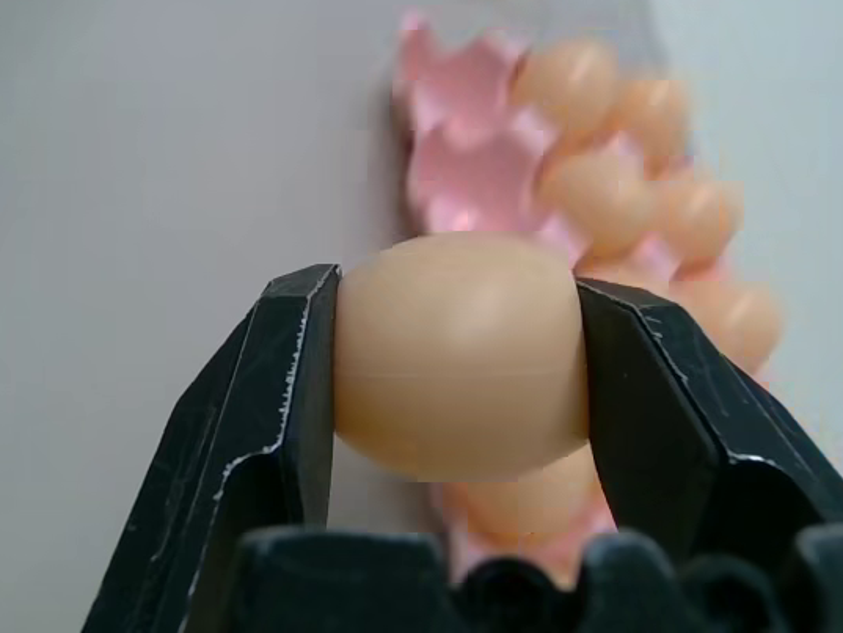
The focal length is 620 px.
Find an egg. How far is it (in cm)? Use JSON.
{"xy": [460, 343], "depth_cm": 8.4}
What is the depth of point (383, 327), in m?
0.088
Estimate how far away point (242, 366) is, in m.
0.069
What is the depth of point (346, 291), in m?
0.096
